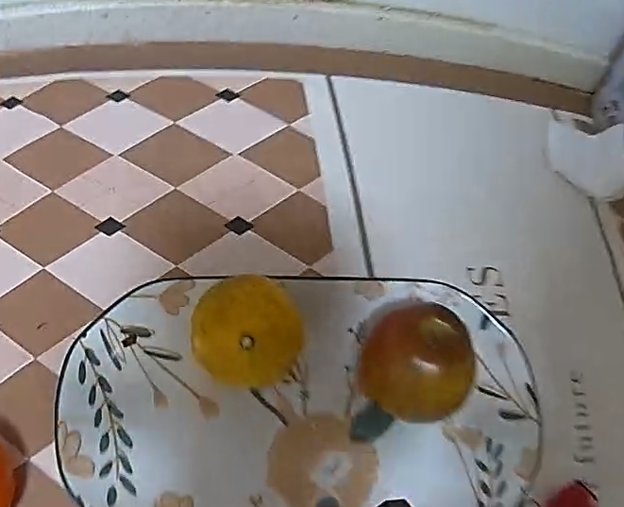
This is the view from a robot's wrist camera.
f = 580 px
[request] I'd like to know which is nearer the camera: the mat at [118, 176] or the yellow citrus at [245, 329].
[reply] The yellow citrus.
[request] I'd like to know which is nearer the camera: the point at [109, 383] or the point at [447, 251].
[reply] The point at [109, 383].
[request] I'd like to know which is nearer the camera: the point at [384, 422] or the point at [76, 391].
[reply] The point at [76, 391].
[request] I'd like to know which is nearer the camera: the point at [288, 304] or the point at [417, 59].
[reply] The point at [288, 304].
[request] What's the camera depth reading for the point at [531, 148]?
[reply] 48.1 cm.
[request] What's the distance between the mat at [118, 176] and the yellow citrus at [245, 329]?
[reply] 16.8 cm.
